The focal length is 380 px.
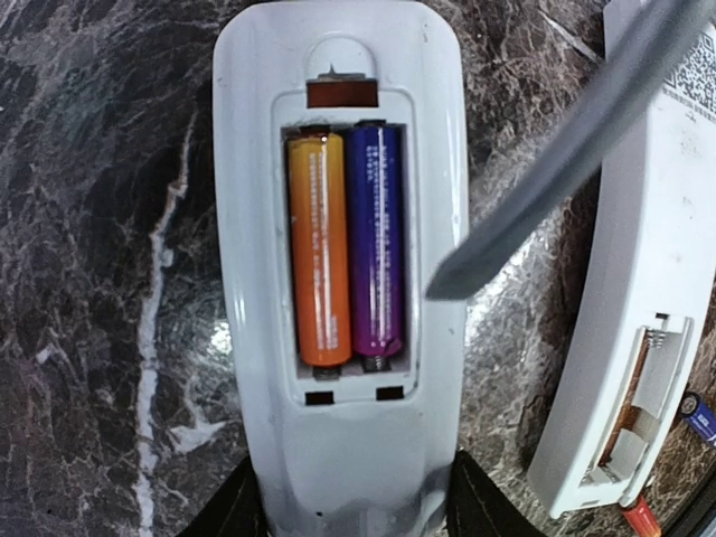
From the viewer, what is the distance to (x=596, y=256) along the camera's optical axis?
8.4 centimetres

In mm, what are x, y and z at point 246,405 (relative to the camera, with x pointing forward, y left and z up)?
(76, 21, -29)

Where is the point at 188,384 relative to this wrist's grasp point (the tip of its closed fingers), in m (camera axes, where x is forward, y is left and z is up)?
(0.001, 0.045, 0.023)

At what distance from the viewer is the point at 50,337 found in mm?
92

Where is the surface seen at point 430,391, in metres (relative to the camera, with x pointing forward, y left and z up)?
(0.075, -0.017, -0.025)

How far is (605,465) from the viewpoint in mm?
89

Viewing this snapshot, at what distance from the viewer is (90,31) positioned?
79 mm

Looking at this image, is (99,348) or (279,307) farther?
(99,348)

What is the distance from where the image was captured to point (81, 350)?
0.09 metres

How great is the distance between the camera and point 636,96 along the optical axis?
6.8 centimetres

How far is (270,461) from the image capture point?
0.08 meters

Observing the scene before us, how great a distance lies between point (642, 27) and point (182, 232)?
12.7 centimetres

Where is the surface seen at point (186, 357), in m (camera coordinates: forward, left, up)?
(0.093, 0.042, -0.023)

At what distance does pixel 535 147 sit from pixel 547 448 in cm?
8.1

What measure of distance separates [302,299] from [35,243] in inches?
3.43

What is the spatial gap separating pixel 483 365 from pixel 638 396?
0.05 m

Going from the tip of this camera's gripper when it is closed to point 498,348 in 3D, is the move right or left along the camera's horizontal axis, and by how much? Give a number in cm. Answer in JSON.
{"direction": "right", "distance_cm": 3.6}

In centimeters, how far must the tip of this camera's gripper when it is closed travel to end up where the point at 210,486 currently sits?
4.6

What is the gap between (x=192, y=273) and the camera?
8.9 centimetres

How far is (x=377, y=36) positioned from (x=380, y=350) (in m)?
0.06

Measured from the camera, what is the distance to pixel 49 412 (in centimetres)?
9.6

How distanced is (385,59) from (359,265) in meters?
0.04

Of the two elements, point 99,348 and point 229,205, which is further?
point 99,348
